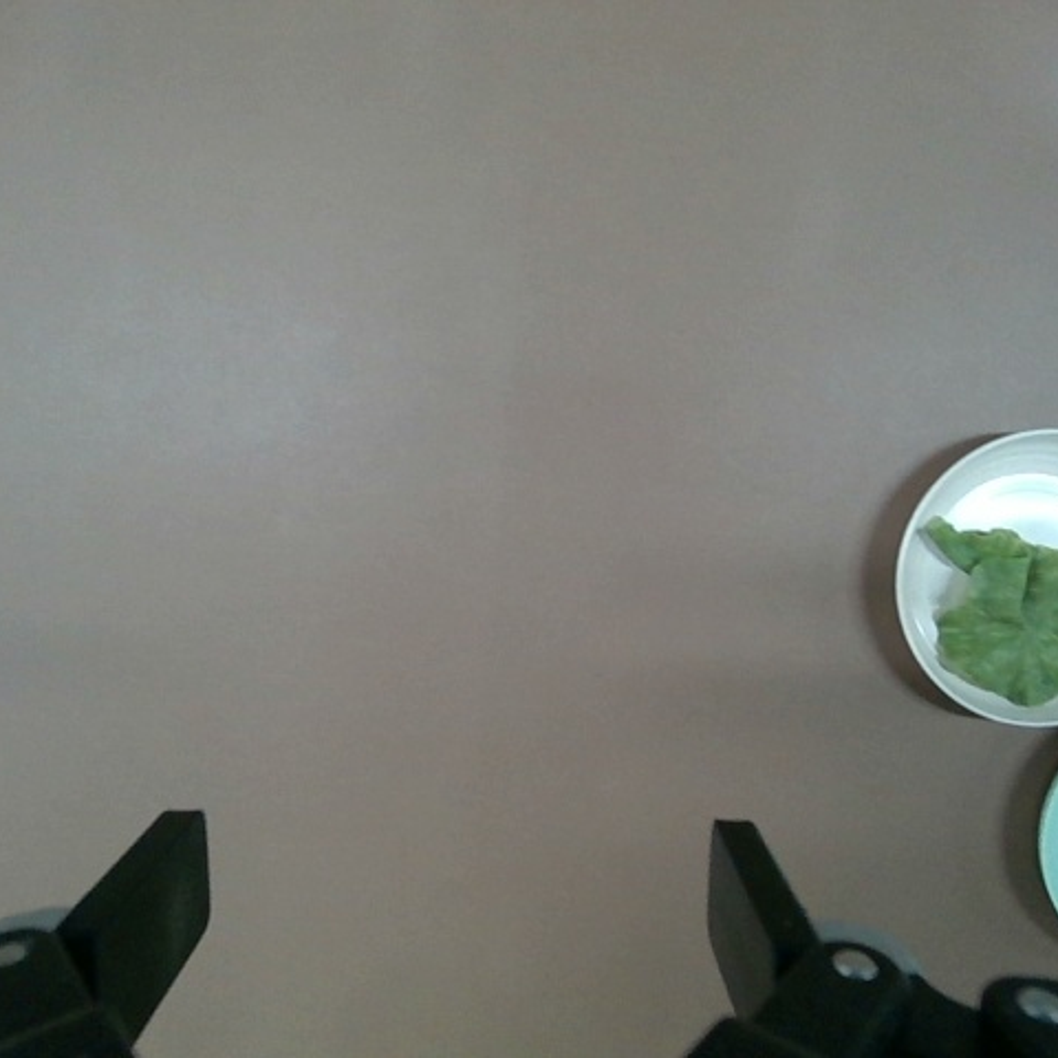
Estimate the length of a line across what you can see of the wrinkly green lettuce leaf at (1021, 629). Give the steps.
True size ~ 11.8 cm
Edges: (1010, 532), (1031, 705)
Size in the image = sqrt((1031 - 1010)**2 + (705 - 532)**2) = 174 px
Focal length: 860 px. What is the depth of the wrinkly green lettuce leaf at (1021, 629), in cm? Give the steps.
Depth = focal length * true size / size in the image = 860 * 11.8 / 174 = 58.3 cm
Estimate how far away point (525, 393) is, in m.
0.576
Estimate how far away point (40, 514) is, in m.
0.585
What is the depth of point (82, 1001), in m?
0.093
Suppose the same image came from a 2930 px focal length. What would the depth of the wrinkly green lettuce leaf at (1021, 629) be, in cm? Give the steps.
Depth = focal length * true size / size in the image = 2930 * 11.8 / 174 = 198.7 cm
